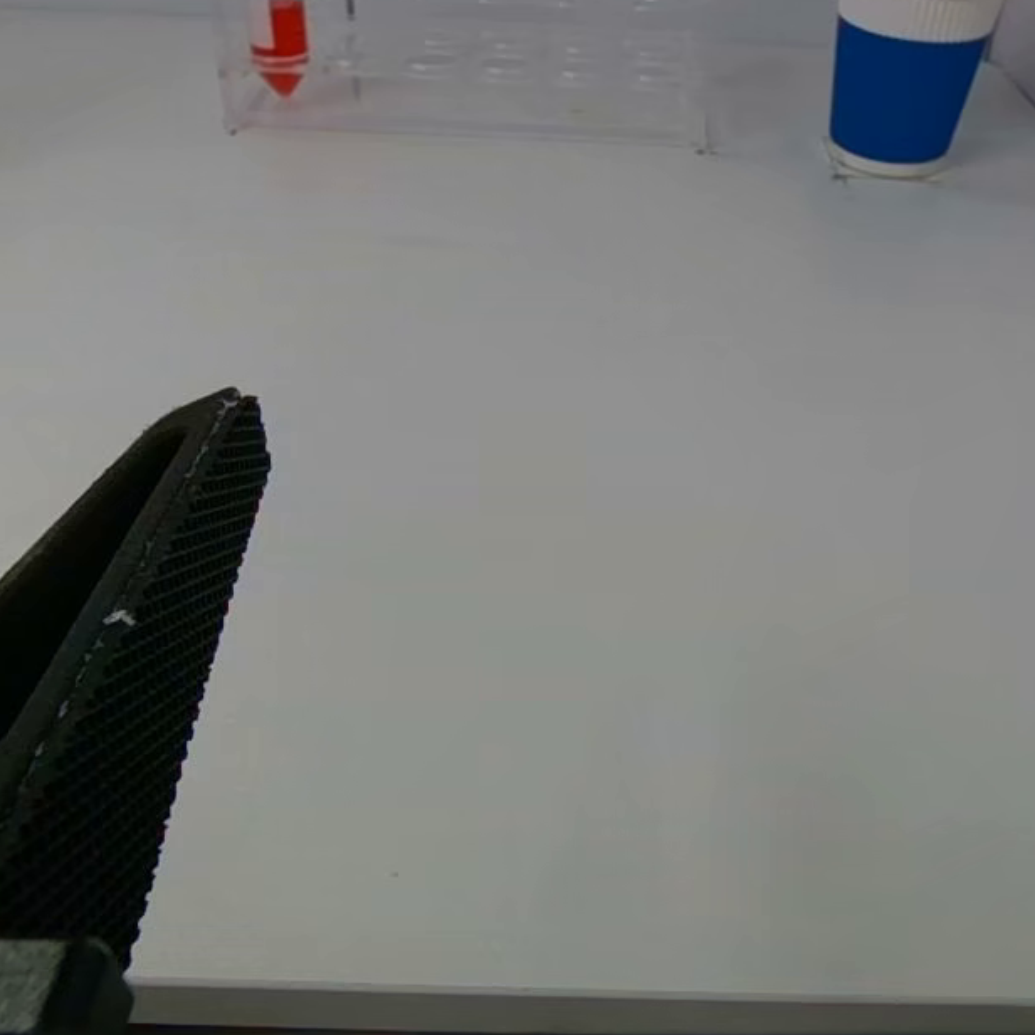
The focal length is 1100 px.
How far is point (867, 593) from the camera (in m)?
0.301
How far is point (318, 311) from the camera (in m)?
0.400
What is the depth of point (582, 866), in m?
0.233
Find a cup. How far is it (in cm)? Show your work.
Pixel: (911, 39)
Endpoints: (835, 55), (977, 69)
Apparent size = sqrt((977 - 835)^2 + (69 - 55)^2) = 143 px
Real size ≈ 6.3 cm
Depth = focal length * real size / apparent size = 1100 * 6.3 / 143 = 48.5 cm
